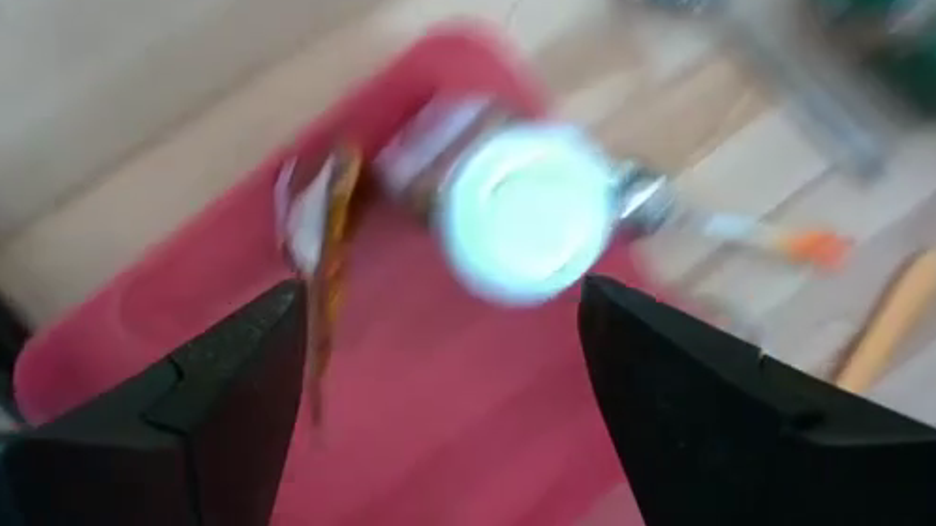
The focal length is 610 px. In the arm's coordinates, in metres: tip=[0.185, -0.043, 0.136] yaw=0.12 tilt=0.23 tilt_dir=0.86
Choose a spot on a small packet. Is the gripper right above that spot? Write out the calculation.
Small packet: pixel (316, 220)
Going straight down, the gripper lands at: (354, 173)
Error right in the image ≈ -0.018 m
Error up in the image ≈ -0.013 m
Image right, in the arm's axes = (cos(yaw), sin(yaw)) = (cos(0.12), sin(0.12)) = (0.993, 0.120)
Image up, in the arm's axes = (-sin(yaw), cos(yaw)) = (-0.120, 0.993)
Move = error right × image right + error up × image up = -0.018 × (0.993, 0.120) + (-0.013) × (-0.120, 0.993) = (-0.016, -0.015) m
New position = tip + move = (0.185, -0.043) + (-0.016, -0.015) = (0.169, -0.058) m
Distance to move = √((-0.016)² + (-0.015)²) = 0.022 m
Lined up (within 0.02 m)? 0.022 ≥ 0.02, so no
